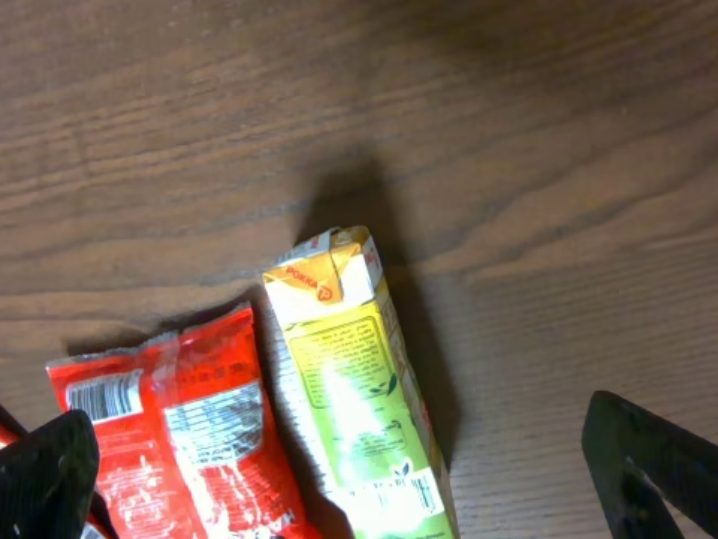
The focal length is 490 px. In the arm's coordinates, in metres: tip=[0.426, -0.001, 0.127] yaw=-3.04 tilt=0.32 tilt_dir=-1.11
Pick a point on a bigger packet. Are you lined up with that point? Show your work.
Bigger packet: pixel (193, 479)
Spot straight below the gripper: (354, 337)
Offset right in the picture ≈ -0.073 m
Offset up in the picture ≈ -0.075 m
Picture right, in the arm's axes = (cos(yaw), sin(yaw)) = (cos(-3.04), sin(-3.04)) = (-0.995, -0.101)
Picture up, in the arm's axes = (-sin(yaw), cos(yaw)) = (0.101, -0.995)
Move = offset right × picture right + offset up × picture up = -0.073 × (-0.995, -0.101) + (-0.075) × (0.101, -0.995) = (0.065, 0.082) m
New position = tip + move = (0.426, -0.001) + (0.065, 0.082) = (0.491, 0.081) m
Distance to move = √(0.065² + 0.082²) = 0.105 m
Lined up (within 0.02 m)? 0.105 ≥ 0.02, so no
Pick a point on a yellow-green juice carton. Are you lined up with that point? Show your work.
Yellow-green juice carton: pixel (383, 464)
Spot straight below the gripper: (354, 337)
Offset right in the picture ≈ 0.011 m
Offset up in the picture ≈ -0.049 m
Picture right, in the arm's axes = (cos(yaw), sin(yaw)) = (cos(-3.04), sin(-3.04)) = (-0.995, -0.101)
Picture up, in the arm's axes = (-sin(yaw), cos(yaw)) = (0.101, -0.995)
Move = offset right × picture right + offset up × picture up = 0.011 × (-0.995, -0.101) + (-0.049) × (0.101, -0.995) = (-0.016, 0.048) m
New position = tip + move = (0.426, -0.001) + (-0.016, 0.048) = (0.410, 0.047) m
Distance to move = √((-0.016)² + 0.048²) = 0.051 m
Lined up (within 0.02 m)? 0.051 ≥ 0.02, so no
